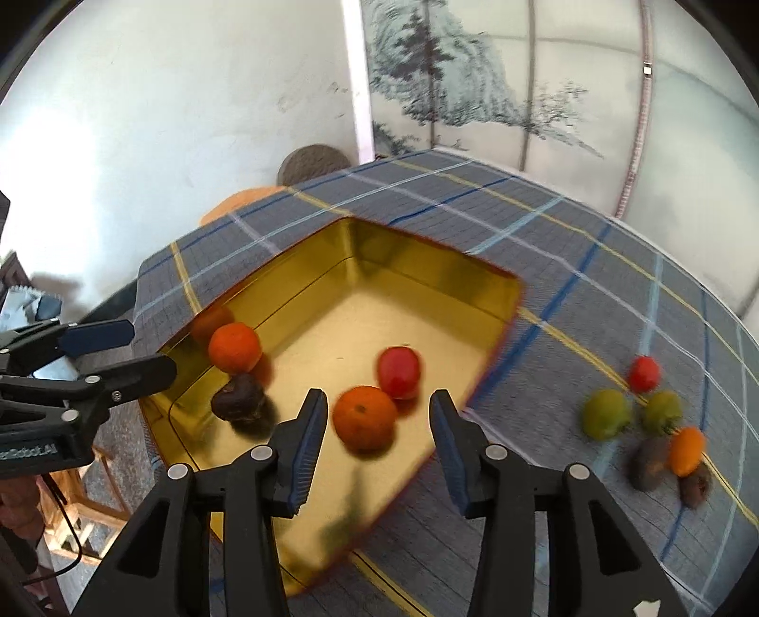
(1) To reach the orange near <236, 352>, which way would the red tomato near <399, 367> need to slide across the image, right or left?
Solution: left
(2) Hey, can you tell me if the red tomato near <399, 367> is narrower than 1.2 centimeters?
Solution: Nope.
